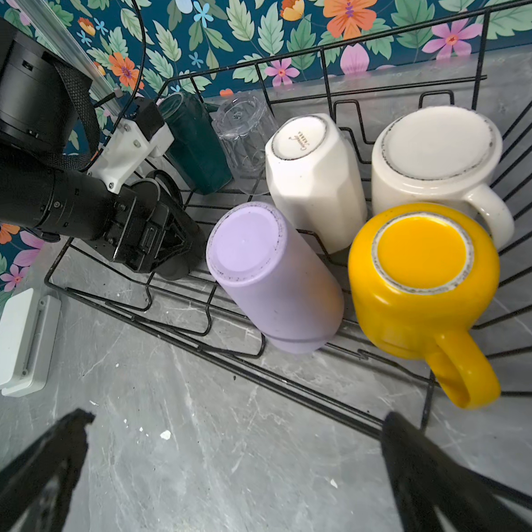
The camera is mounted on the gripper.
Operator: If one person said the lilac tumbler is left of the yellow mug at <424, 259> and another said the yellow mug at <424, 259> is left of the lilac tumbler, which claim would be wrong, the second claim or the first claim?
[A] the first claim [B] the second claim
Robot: B
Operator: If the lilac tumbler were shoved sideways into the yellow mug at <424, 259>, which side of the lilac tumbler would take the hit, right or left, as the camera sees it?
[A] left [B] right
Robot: B
